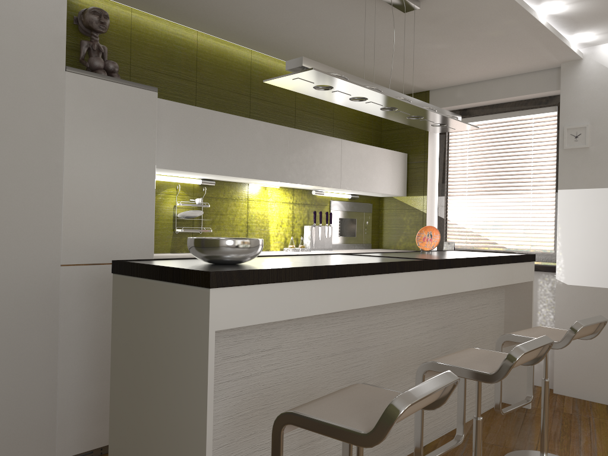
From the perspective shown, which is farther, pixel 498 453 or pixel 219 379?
pixel 498 453

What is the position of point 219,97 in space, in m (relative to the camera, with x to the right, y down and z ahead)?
(-0.64, -0.99, 3.99)

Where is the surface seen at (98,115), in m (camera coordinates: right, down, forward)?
(-1.10, -0.60, 2.82)

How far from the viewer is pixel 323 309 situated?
2.13 metres

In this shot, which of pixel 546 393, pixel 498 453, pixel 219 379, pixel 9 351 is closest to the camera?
pixel 219 379

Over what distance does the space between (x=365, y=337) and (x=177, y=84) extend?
7.33 feet

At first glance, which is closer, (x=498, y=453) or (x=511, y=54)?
(x=498, y=453)

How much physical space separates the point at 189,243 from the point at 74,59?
1794 millimetres

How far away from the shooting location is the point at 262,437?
2177mm

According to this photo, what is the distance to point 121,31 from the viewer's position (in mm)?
3405

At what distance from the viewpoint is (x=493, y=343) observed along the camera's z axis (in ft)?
12.6

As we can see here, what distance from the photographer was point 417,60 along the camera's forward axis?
168 inches

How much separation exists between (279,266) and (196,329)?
469 millimetres

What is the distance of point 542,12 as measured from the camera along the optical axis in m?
3.49

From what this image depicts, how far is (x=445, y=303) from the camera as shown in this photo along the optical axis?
10.9ft

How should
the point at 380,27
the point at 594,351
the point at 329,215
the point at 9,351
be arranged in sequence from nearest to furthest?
1. the point at 9,351
2. the point at 380,27
3. the point at 594,351
4. the point at 329,215

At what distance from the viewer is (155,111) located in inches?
121

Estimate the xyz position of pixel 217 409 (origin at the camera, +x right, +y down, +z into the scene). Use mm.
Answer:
(-331, 690, 2002)

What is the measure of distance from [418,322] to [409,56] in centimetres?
221

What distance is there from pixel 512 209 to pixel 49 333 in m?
3.90

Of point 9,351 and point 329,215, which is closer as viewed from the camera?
point 9,351

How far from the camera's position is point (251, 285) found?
6.05 ft

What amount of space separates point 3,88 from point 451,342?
288 cm
